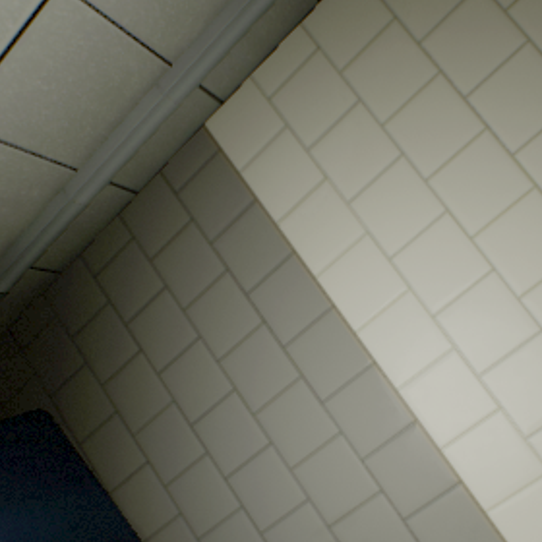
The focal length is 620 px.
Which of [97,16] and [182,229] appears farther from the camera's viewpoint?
[182,229]

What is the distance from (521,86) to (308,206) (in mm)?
786

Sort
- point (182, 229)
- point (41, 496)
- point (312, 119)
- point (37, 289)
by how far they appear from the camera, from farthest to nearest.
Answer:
1. point (37, 289)
2. point (182, 229)
3. point (312, 119)
4. point (41, 496)

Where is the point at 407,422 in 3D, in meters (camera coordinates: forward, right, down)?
(2.03, 0.47, 0.52)

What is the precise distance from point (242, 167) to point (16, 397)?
144 cm

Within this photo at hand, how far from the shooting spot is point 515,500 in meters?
1.84

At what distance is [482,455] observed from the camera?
1903mm

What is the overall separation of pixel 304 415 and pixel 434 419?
0.47 metres

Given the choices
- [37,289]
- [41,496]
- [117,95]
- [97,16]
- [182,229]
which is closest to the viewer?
[41,496]

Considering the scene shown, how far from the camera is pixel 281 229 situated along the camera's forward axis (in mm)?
2331

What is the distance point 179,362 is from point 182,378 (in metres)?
0.06

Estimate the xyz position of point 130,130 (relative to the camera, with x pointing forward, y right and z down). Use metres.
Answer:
(2.25, -0.46, -0.44)

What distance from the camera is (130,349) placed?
2558mm

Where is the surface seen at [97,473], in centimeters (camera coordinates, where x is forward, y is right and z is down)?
(256, -72, 86)

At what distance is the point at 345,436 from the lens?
2115 mm

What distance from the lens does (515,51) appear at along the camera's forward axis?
205 centimetres

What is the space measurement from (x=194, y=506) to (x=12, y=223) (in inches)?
48.3

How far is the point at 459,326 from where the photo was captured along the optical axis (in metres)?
2.00

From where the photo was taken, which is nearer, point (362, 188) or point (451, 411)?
point (451, 411)

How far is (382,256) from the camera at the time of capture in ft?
7.05

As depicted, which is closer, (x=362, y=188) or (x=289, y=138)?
(x=362, y=188)

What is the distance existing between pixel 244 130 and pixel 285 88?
0.69ft

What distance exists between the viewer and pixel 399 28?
7.33 ft
